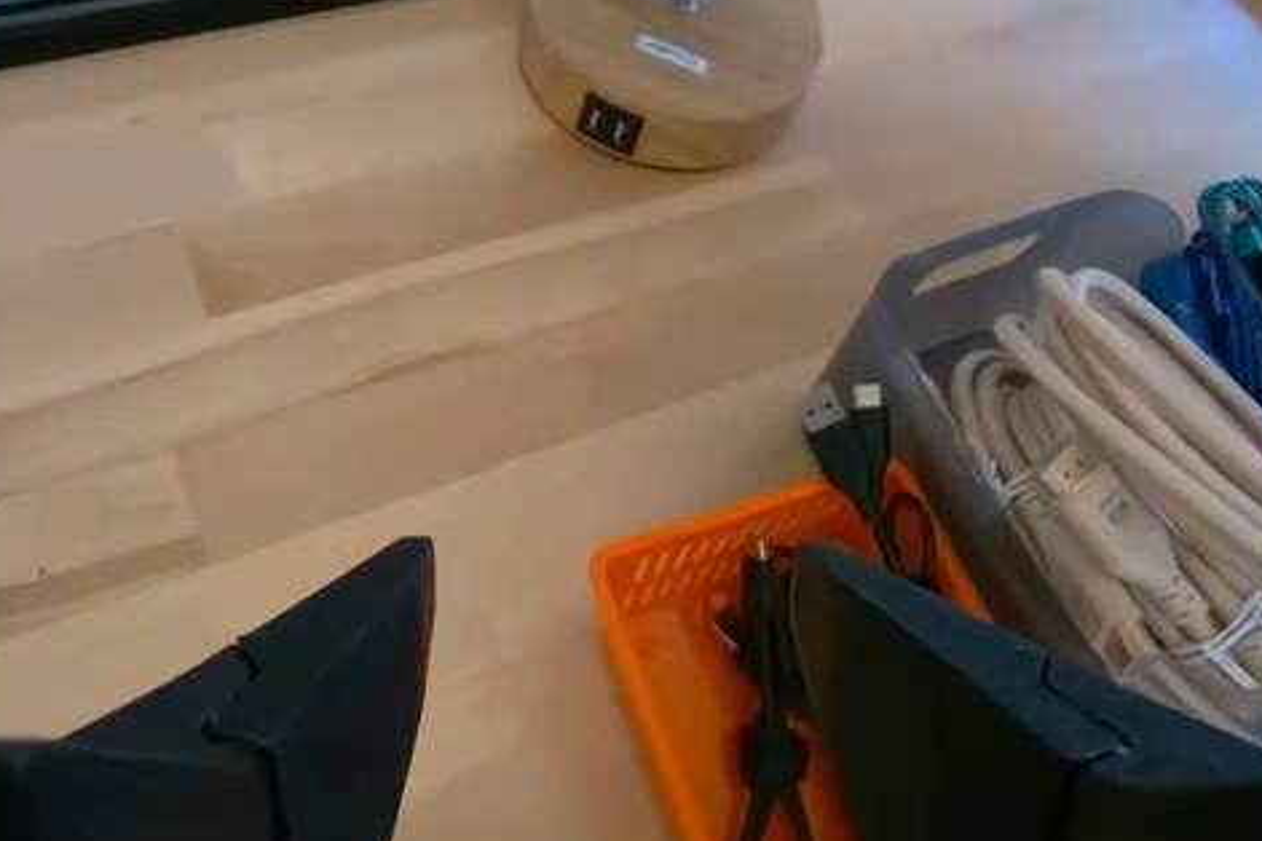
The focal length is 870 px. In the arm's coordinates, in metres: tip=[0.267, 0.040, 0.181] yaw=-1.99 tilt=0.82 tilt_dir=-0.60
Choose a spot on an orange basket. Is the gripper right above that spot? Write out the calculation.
Orange basket: at (708, 660)
Spot straight below the gripper: (447, 743)
Error right in the image: about 0.088 m
Error up in the image: about 0.028 m
Image right, in the arm's axes = (cos(yaw), sin(yaw)) = (cos(-1.99), sin(-1.99)) = (-0.407, -0.913)
Image up, in the arm's axes = (-sin(yaw), cos(yaw)) = (0.913, -0.407)
Move = error right * image right + error up * image up = 0.088 * (-0.407, -0.913) + 0.028 * (0.913, -0.407) = (-0.010, -0.092) m
Goal = tip + move = (0.267, 0.040) + (-0.010, -0.092) = (0.257, -0.052) m
Distance to move = sqrt((-0.010)^2 + (-0.092)^2) = 0.093 m
Lined up (within 0.02 m)? 0.093 >= 0.02, so no
